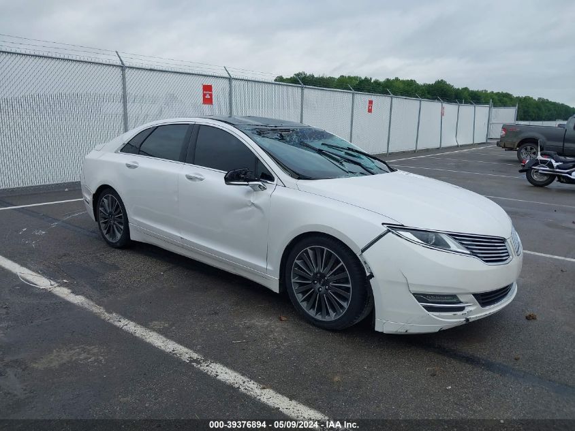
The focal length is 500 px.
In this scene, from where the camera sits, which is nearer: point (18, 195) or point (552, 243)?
point (552, 243)

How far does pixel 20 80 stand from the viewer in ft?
33.1

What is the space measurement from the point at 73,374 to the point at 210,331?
1.01 meters

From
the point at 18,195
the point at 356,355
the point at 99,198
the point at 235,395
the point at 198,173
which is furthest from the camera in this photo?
the point at 18,195

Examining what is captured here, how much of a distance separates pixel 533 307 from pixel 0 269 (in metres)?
5.12

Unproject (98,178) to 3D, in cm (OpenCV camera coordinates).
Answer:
(-219, -43, 579)

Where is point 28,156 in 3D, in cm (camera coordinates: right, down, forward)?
(-544, -123, 1048)

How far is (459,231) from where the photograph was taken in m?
3.49

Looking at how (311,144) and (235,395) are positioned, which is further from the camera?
(311,144)

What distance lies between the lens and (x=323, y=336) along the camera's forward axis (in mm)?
3770

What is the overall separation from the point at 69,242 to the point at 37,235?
58cm

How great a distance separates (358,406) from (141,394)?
1.27m

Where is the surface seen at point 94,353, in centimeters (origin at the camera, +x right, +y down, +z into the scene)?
(-132, 95, 342)

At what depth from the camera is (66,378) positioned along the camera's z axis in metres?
3.10

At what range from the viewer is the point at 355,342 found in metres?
3.69

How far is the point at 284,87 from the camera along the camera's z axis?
16015 mm

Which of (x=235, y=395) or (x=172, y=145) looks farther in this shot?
(x=172, y=145)

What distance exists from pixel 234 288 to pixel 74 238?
268 centimetres

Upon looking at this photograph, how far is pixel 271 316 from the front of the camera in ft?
13.5

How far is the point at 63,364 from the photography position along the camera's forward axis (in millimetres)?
3263

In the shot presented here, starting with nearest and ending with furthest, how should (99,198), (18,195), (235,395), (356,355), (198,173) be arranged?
(235,395), (356,355), (198,173), (99,198), (18,195)

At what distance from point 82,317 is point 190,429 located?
1.76 meters

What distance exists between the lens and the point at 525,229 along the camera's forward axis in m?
7.74
